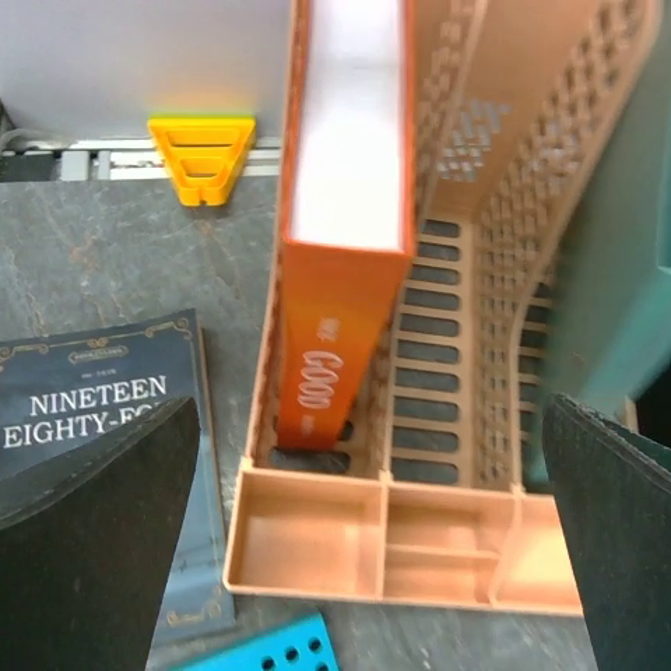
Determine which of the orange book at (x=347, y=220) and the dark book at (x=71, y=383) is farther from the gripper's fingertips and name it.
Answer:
dark book
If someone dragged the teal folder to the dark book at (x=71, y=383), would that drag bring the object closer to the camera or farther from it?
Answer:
farther
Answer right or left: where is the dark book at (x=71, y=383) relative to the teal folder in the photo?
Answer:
left
